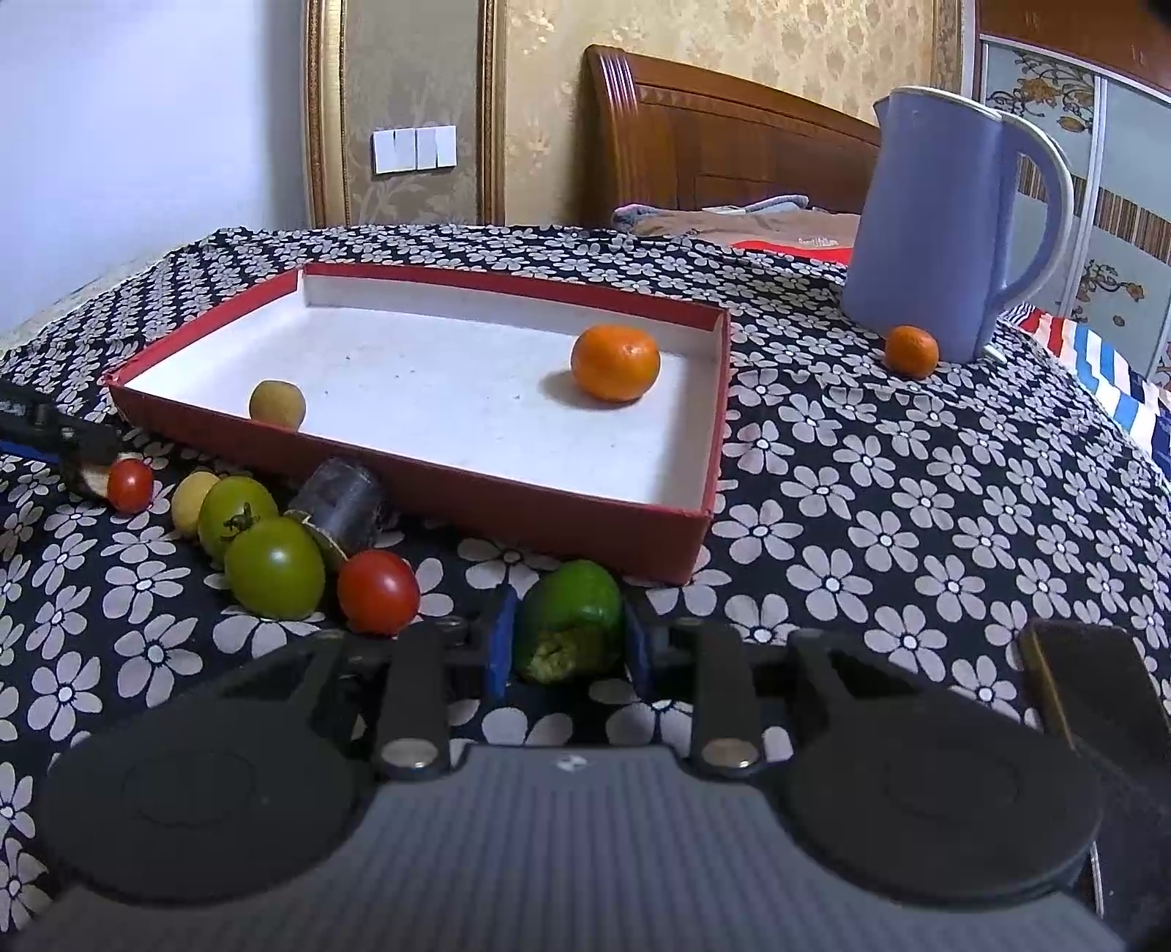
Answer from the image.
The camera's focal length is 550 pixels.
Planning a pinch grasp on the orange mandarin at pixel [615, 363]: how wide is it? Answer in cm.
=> around 4.5 cm
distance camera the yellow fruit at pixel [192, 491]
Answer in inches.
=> around 7.4 in
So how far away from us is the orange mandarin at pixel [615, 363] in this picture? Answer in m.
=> around 0.261 m
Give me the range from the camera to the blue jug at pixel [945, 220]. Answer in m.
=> around 0.336 m
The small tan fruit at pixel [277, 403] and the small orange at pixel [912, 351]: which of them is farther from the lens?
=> the small orange
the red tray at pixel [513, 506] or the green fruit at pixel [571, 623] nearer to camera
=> the green fruit
